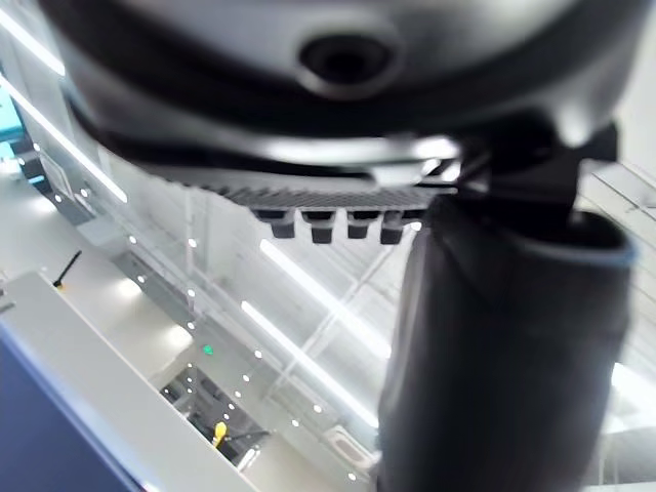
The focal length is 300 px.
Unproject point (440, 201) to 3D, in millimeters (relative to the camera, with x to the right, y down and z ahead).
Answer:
(21, -14, 66)

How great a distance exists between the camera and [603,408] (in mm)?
54

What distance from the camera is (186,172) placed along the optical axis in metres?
0.060

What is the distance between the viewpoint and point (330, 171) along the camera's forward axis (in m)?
0.067

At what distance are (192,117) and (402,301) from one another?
0.057 m

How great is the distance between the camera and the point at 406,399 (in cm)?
6.3

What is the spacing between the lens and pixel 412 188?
0.076 meters

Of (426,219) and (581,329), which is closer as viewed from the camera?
(581,329)

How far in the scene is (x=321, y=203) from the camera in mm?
81

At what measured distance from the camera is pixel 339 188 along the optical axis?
0.073 m

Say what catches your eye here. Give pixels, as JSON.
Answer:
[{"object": "folder", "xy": [41, 429]}]

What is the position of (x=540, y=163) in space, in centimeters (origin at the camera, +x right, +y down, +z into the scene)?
(3.6, -1.8, 5.5)

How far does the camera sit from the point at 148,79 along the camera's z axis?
4.7 cm

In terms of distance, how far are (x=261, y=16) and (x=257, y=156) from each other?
2.3 cm

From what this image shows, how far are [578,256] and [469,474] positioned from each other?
1.54 inches

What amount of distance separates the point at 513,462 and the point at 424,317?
26 millimetres

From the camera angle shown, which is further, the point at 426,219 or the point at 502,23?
the point at 426,219
